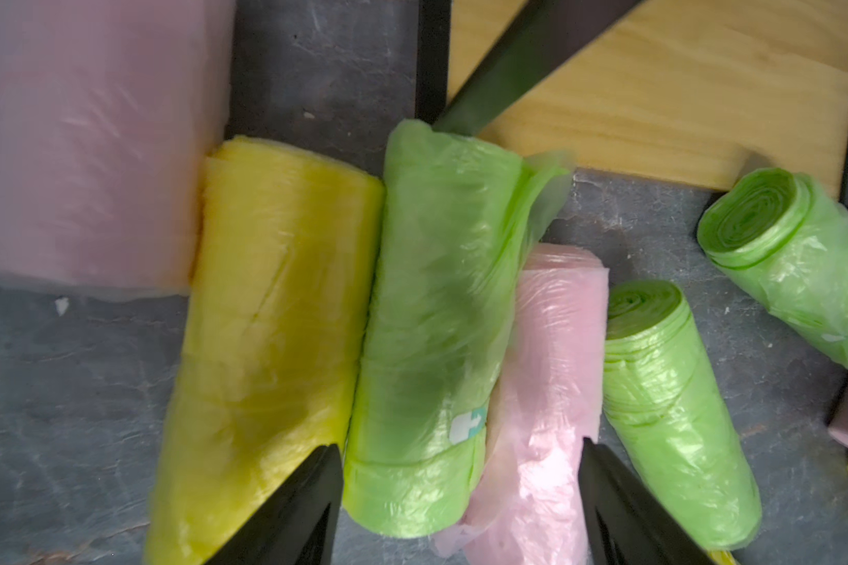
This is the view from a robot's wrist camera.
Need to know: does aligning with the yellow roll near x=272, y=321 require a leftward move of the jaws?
yes
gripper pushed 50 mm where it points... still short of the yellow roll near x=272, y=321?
no
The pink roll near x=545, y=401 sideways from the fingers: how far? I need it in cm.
right 3.5 cm
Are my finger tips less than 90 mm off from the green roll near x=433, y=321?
yes
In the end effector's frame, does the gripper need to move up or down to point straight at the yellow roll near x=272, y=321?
up
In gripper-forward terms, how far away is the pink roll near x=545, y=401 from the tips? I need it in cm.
3.7 cm
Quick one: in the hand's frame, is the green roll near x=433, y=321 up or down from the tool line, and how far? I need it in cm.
up 2.3 cm
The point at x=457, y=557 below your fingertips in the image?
yes
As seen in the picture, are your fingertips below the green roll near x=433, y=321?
yes
